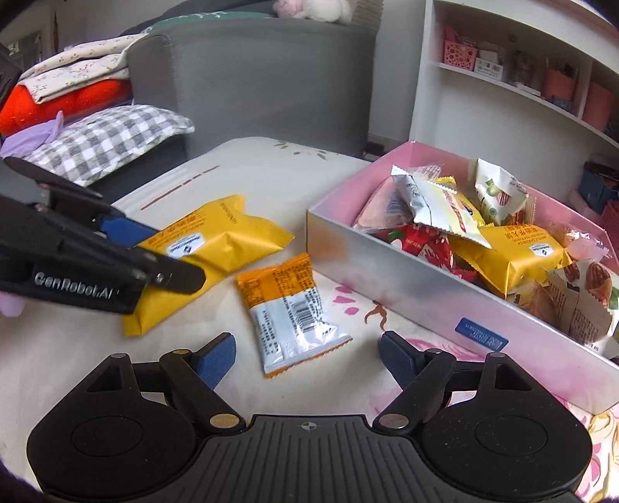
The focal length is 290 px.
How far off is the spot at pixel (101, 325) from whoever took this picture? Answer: around 159 millimeters
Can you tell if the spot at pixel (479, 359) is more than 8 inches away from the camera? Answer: no
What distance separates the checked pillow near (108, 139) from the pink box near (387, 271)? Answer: around 378 millimeters
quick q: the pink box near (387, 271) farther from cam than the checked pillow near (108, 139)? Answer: no
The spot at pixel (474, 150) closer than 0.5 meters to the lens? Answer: no
